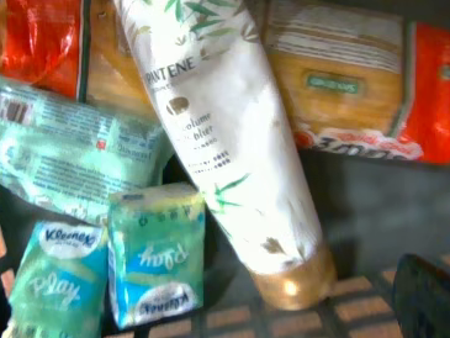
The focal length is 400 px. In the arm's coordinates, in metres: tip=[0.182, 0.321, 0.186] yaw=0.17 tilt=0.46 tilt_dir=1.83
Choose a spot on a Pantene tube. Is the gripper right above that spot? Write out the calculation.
Pantene tube: at (212, 89)
Spot straight below the gripper: (207, 204)
Offset right in the picture ≈ 0.002 m
Offset up in the picture ≈ 0.059 m
Picture right, in the arm's axes = (cos(yaw), sin(yaw)) = (cos(0.17), sin(0.17)) = (0.986, 0.169)
Picture up, in the arm's axes = (-sin(yaw), cos(yaw)) = (-0.169, 0.986)
Move = offset right × picture right + offset up × picture up = 0.002 × (0.986, 0.169) + 0.059 × (-0.169, 0.986) = (-0.008, 0.059) m
Target = tip + move = (0.182, 0.321) + (-0.008, 0.059) = (0.174, 0.380) m
Length of the move = √((-0.008)² + 0.059²) = 0.060 m
Lined up (within 0.02 m)? 0.060 ≥ 0.02, so no
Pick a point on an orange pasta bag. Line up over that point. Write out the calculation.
Orange pasta bag: at (385, 77)
Spot straight below the gripper: (207, 204)
Offset right in the picture ≈ 0.092 m
Offset up in the picture ≈ 0.068 m
Picture right, in the arm's axes = (cos(yaw), sin(yaw)) = (cos(0.17), sin(0.17)) = (0.986, 0.169)
Picture up, in the arm's axes = (-sin(yaw), cos(yaw)) = (-0.169, 0.986)
Move = offset right × picture right + offset up × picture up = 0.092 × (0.986, 0.169) + 0.068 × (-0.169, 0.986) = (0.079, 0.083) m
Target = tip + move = (0.182, 0.321) + (0.079, 0.083) = (0.261, 0.404) m
Length of the move = √(0.079² + 0.083²) = 0.115 m
Lined up before the move (within 0.02 m)? 0.115 ≥ 0.02, so no
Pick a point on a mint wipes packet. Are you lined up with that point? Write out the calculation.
Mint wipes packet: at (63, 157)
Spot straight below the gripper: (207, 204)
Offset right in the picture ≈ -0.084 m
Offset up in the picture ≈ 0.023 m
Picture right, in the arm's axes = (cos(yaw), sin(yaw)) = (cos(0.17), sin(0.17)) = (0.986, 0.169)
Picture up, in the arm's axes = (-sin(yaw), cos(yaw)) = (-0.169, 0.986)
Move = offset right × picture right + offset up × picture up = -0.084 × (0.986, 0.169) + 0.023 × (-0.169, 0.986) = (-0.087, 0.008) m
Target = tip + move = (0.182, 0.321) + (-0.087, 0.008) = (0.095, 0.329) m
Length of the move = √((-0.087)² + 0.008²) = 0.087 m
Lined up (within 0.02 m)? 0.087 ≥ 0.02, so no
